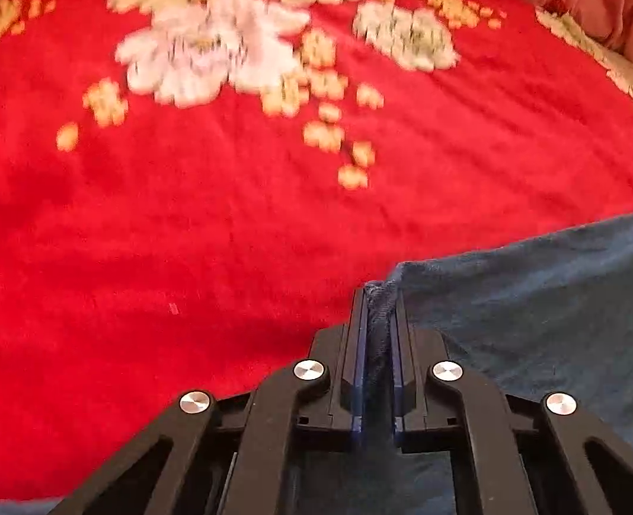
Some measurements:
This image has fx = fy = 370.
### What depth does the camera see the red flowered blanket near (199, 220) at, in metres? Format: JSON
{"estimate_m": 0.172}

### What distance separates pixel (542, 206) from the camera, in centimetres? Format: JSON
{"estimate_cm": 20.5}

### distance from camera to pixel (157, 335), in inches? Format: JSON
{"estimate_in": 5.7}

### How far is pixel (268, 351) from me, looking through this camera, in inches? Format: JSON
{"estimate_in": 5.8}

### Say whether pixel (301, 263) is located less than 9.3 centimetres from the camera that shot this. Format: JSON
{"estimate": false}

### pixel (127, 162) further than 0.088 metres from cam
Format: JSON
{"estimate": true}

